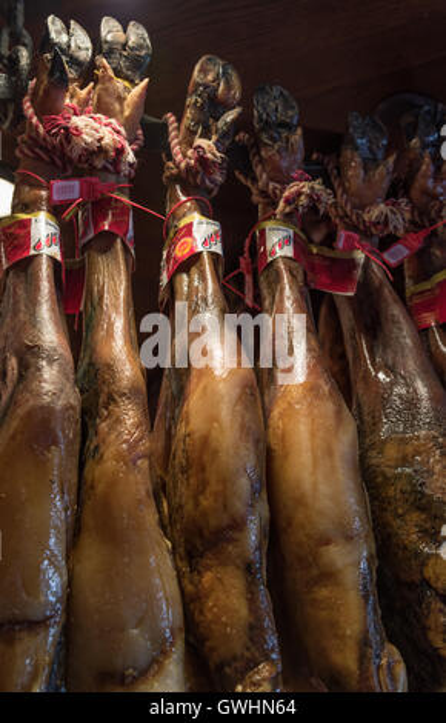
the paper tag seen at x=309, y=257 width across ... 4.9cm.
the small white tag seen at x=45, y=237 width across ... 3.3cm.
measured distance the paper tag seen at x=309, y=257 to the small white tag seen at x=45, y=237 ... 35.3cm.
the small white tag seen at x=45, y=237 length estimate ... 4.8cm.
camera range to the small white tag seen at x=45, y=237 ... 105.2cm.
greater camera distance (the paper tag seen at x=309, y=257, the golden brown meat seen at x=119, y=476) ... The paper tag.
